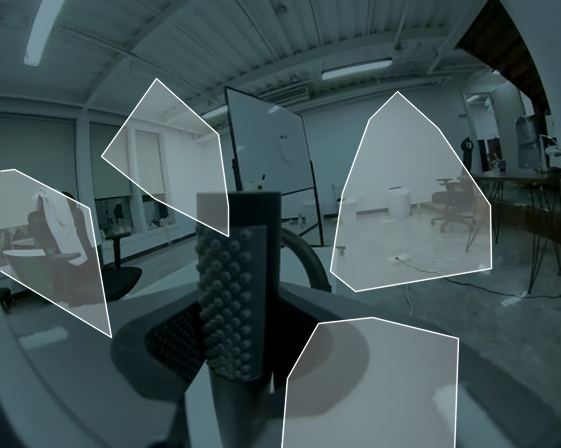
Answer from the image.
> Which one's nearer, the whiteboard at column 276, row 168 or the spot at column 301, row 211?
The whiteboard at column 276, row 168.
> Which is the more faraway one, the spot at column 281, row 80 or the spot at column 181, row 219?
The spot at column 181, row 219.
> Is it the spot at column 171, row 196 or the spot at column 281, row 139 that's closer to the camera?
The spot at column 281, row 139.
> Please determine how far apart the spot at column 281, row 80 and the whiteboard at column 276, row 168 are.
2.5 m.
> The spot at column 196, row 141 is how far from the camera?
4.1 m.
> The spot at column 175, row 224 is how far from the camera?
3.6 m.
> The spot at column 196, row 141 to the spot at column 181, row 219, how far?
2.1 m.
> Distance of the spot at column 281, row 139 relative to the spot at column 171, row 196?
3.1 m.
